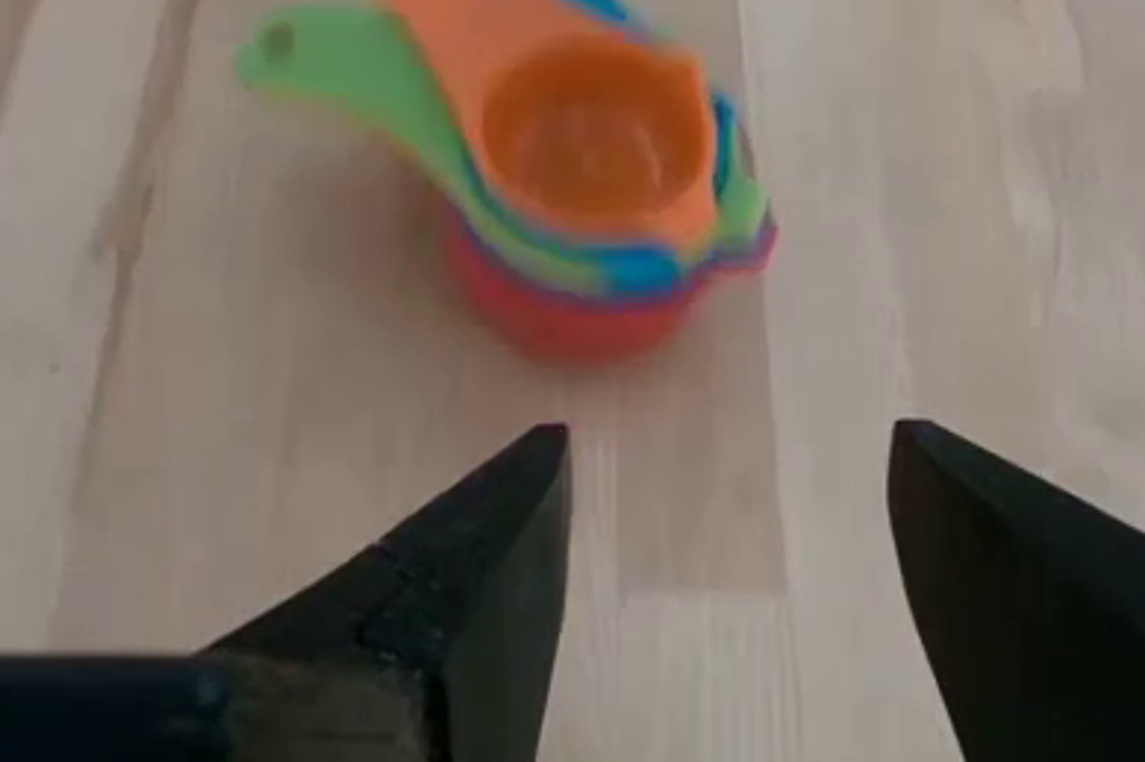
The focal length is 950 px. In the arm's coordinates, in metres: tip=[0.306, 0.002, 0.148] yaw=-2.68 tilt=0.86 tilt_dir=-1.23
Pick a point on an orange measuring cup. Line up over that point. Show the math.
Orange measuring cup: at (581, 101)
Spot straight below the gripper: (585, 641)
Gap right in the picture ≈ -0.011 m
Gap up in the picture ≈ 0.125 m
Picture right, in the arm's axes = (cos(yaw), sin(yaw)) = (cos(-2.68), sin(-2.68)) = (-0.895, -0.445)
Picture up, in the arm's axes = (-sin(yaw), cos(yaw)) = (0.445, -0.895)
Move = gap right × picture right + gap up × picture up = -0.011 × (-0.895, -0.445) + 0.125 × (0.445, -0.895) = (0.065, -0.107) m
Target = tip + move = (0.306, 0.002) + (0.065, -0.107) = (0.371, -0.105) m
Distance to move = √(0.065² + (-0.107)²) = 0.125 m
Lined up before the move (within 0.02 m)? 0.125 ≥ 0.02, so no
